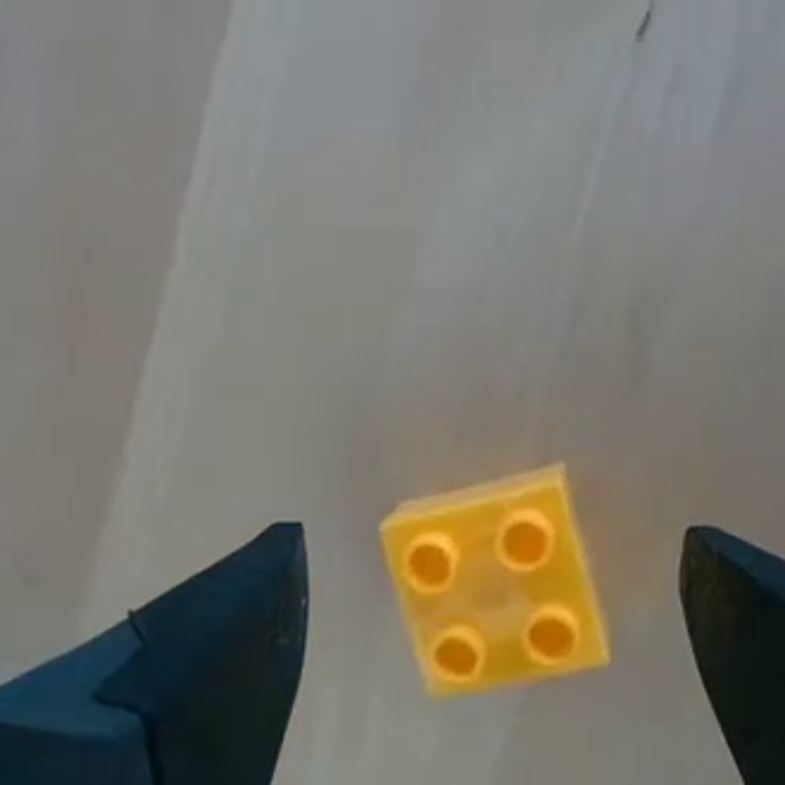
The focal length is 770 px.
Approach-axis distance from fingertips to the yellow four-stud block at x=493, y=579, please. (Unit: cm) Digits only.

1.2

